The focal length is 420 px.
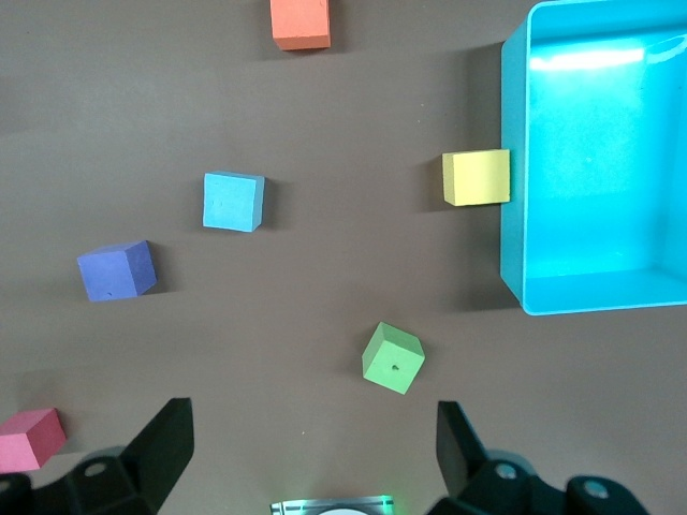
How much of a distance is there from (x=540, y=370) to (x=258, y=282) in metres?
0.426

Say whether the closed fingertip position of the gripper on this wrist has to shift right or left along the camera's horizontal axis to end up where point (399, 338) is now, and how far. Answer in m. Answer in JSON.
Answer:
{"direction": "right", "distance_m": 0.083}

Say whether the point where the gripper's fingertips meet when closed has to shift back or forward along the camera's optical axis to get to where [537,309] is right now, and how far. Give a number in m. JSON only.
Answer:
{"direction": "forward", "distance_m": 0.312}

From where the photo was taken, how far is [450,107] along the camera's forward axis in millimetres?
512

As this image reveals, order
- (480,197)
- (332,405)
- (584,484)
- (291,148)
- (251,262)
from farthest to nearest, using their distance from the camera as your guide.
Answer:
(332,405) > (251,262) > (291,148) > (480,197) > (584,484)

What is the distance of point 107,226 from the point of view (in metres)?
0.552

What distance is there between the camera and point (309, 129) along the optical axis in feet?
1.705

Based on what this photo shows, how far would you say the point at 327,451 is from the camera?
2.103 ft

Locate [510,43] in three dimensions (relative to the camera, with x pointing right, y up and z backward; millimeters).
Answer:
(185, 243, -463)

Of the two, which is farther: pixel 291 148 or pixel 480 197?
pixel 291 148

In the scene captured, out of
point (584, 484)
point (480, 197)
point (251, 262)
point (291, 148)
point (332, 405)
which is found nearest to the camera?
point (584, 484)

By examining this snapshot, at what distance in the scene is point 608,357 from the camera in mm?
597

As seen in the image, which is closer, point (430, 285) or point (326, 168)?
point (326, 168)

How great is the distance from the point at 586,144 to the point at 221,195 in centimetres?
45.6

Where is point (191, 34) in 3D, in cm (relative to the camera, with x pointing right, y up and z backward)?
(-18.5, 26.9, -49.3)

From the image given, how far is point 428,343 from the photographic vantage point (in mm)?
593

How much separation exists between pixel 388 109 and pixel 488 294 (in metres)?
0.282

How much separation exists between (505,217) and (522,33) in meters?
0.208

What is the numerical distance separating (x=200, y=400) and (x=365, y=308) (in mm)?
287

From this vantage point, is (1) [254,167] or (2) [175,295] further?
(2) [175,295]

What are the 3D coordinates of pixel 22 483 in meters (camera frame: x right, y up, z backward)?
(-0.080, -0.055, -0.102)

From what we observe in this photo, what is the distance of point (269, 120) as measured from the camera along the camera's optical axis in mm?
517

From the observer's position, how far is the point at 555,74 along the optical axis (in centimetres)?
50.1

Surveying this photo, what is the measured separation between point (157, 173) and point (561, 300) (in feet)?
1.730

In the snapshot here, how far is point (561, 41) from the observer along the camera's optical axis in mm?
489

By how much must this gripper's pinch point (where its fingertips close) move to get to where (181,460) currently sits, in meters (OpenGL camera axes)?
(-0.046, -0.010, 0.022)

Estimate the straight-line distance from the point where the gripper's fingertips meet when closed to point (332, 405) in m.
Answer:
0.483
